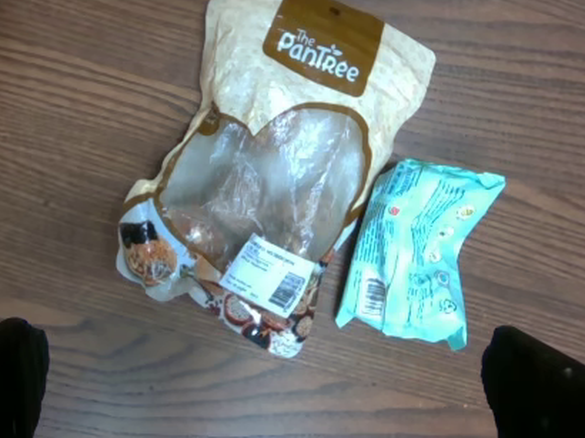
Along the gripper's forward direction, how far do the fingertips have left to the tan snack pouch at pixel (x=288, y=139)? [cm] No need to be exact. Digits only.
19
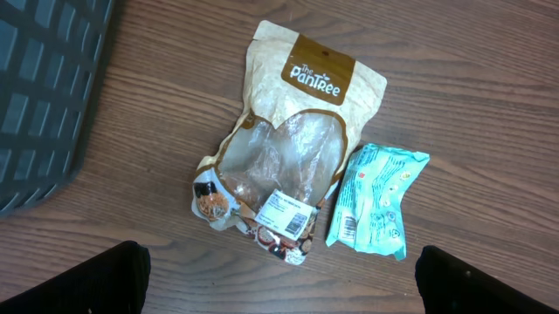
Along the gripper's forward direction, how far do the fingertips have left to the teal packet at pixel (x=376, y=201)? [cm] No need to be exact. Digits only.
17
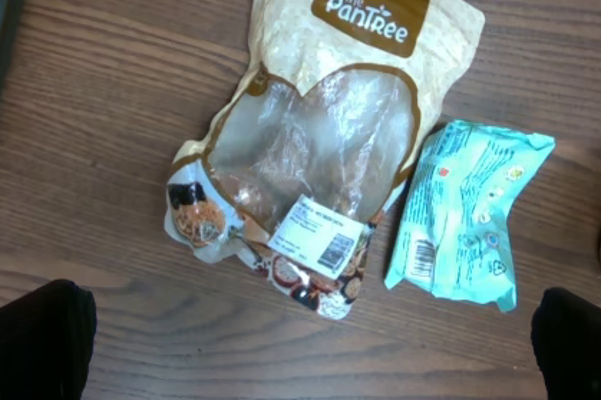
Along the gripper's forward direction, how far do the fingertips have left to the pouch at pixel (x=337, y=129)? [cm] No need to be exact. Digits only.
19
